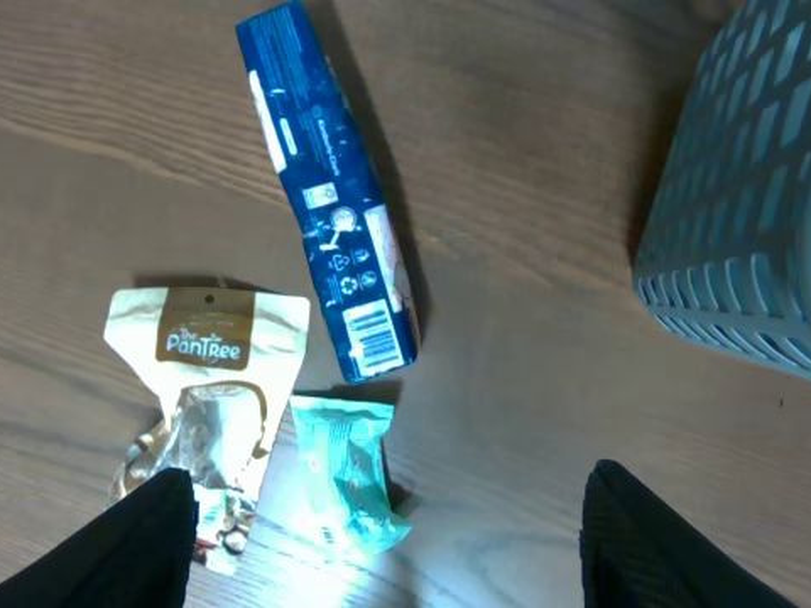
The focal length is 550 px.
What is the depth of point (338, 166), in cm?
38.0
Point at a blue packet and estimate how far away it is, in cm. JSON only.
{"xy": [320, 159], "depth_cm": 38.1}
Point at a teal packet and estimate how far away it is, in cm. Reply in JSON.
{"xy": [343, 428], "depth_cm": 40.2}
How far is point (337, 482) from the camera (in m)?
0.40
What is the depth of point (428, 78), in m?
0.44
